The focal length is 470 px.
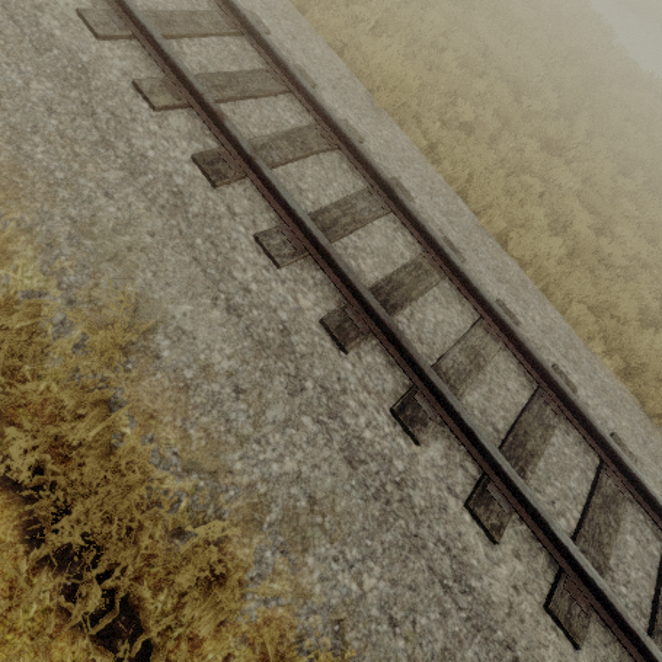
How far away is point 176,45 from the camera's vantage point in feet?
16.2

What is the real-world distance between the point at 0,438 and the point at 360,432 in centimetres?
267

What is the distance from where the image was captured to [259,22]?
19.6 ft

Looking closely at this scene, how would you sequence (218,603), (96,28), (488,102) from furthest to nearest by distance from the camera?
(488,102) → (96,28) → (218,603)

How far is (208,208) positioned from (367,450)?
2.54 m

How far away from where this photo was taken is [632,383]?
7.62 m

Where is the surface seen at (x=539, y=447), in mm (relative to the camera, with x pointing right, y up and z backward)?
(2048, -1146, -4868)

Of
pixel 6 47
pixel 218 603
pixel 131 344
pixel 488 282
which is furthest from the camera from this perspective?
pixel 488 282

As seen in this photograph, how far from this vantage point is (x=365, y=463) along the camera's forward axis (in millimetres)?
3892

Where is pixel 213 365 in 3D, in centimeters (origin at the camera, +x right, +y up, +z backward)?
(-94, -27, -361)

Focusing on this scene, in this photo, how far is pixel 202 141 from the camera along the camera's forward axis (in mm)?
4468

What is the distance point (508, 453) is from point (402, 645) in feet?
6.45

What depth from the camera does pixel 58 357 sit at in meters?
3.31

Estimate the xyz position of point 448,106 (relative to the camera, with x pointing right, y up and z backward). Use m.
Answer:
(2.12, 4.11, -8.52)

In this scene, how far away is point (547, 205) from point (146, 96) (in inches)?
291

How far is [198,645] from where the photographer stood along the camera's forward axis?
125 inches

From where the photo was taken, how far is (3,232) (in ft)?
11.1

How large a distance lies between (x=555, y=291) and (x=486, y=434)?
3.99 metres

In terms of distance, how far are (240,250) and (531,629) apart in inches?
153

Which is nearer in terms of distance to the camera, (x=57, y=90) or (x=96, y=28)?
(x=57, y=90)

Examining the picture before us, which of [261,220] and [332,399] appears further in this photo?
[261,220]

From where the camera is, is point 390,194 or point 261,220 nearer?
point 261,220

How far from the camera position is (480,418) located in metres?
4.71
